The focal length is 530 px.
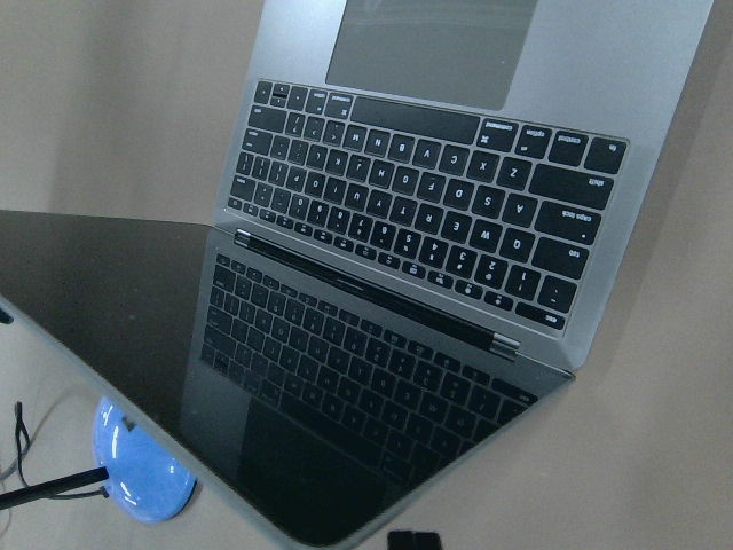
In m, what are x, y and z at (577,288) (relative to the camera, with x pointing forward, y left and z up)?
(0.275, -0.109, -0.008)

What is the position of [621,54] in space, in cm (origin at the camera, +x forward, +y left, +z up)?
(26.8, -12.8, 11.1)

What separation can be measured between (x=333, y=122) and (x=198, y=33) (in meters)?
0.19

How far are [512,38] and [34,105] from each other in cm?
59.3

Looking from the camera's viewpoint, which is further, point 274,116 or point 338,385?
point 274,116

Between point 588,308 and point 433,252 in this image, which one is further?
point 433,252

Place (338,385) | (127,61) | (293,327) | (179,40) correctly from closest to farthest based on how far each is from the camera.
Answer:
1. (338,385)
2. (293,327)
3. (179,40)
4. (127,61)

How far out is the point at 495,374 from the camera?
0.25 meters

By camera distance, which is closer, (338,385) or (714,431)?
(338,385)

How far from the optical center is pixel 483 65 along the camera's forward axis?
1.011 ft

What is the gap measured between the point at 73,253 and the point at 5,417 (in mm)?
523

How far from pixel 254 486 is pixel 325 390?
65 millimetres

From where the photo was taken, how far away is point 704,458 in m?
0.25

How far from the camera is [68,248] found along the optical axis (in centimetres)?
26.8

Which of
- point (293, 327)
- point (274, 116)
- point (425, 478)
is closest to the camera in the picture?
point (425, 478)

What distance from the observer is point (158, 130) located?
1.624ft

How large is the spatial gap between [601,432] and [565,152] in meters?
0.15

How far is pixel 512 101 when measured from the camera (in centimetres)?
29.8

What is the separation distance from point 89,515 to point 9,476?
18.0 cm

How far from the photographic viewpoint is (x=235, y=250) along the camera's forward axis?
14.58 inches

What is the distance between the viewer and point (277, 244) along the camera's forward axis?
1.292 feet

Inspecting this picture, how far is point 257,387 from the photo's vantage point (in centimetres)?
17.3

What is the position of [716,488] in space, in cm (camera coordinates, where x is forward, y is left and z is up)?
(24.4, -16.2, -10.0)
